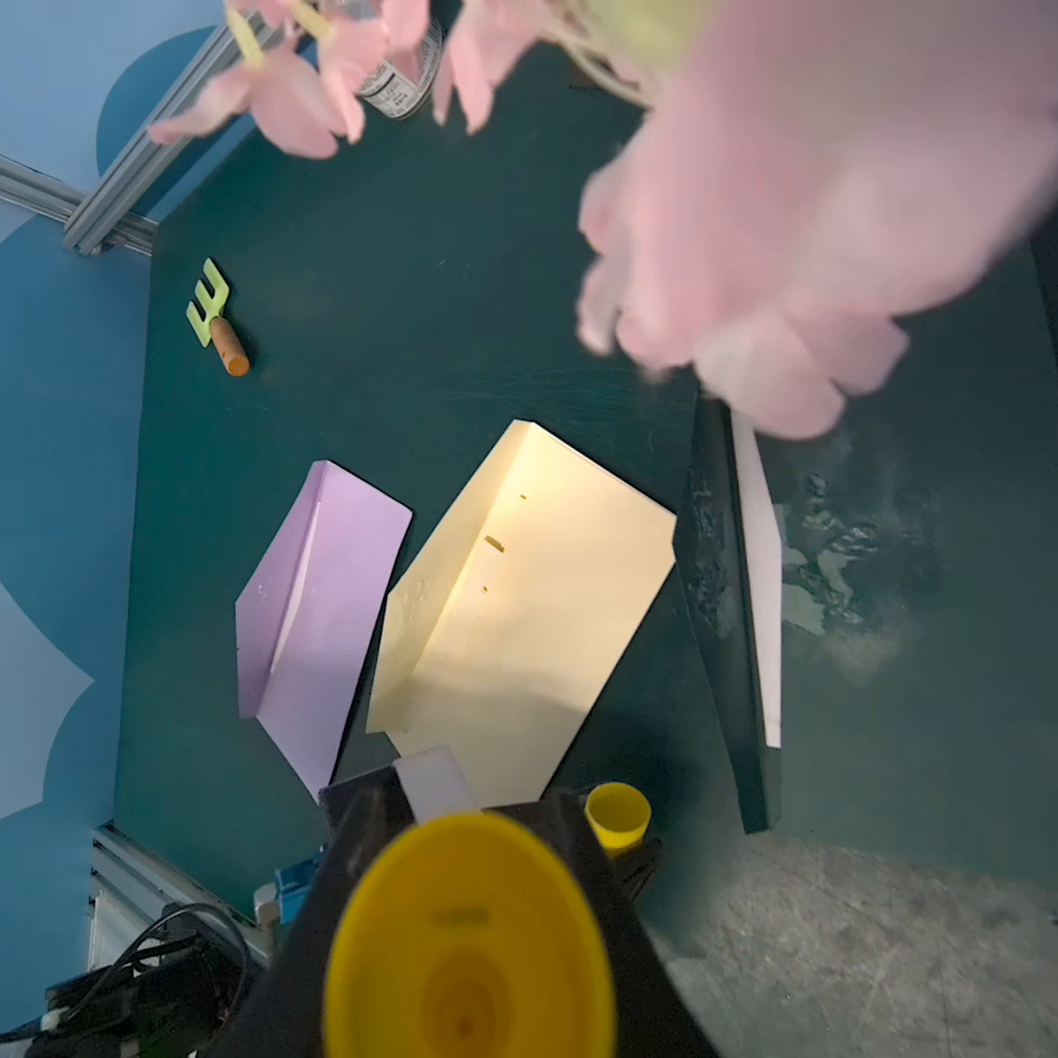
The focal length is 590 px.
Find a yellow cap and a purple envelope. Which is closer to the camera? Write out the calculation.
Yellow cap: pixel (618, 809), depth: about 25.4 cm
Purple envelope: pixel (307, 607), depth: about 48.4 cm
Comparison: 25.4 < 48.4
Answer: yellow cap
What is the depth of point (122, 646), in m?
0.73
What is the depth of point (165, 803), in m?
0.61
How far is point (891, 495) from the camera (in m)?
0.24
